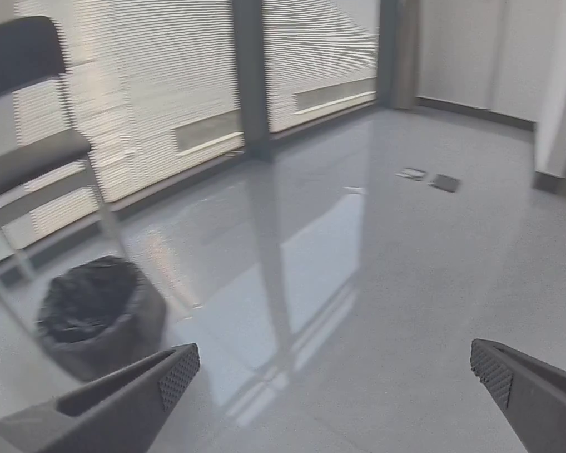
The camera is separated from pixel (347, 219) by 1.0 meters.
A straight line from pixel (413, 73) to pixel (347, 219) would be 1.8 meters long.
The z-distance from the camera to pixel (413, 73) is 2.1 meters.
